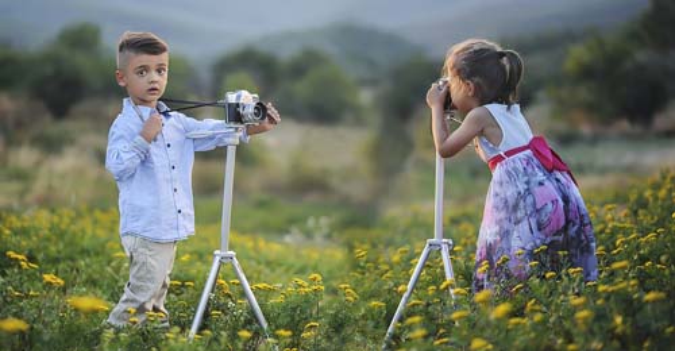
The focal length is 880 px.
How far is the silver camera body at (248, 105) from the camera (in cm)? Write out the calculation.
Edges: (224, 107), (266, 107)
Physical span ≈ 19.8 cm
Apparent span = 266 - 224 = 42 px
Distance from the camera = focal length × physical span / apparent span = 880 × 19.8 / 42 = 414.9 cm
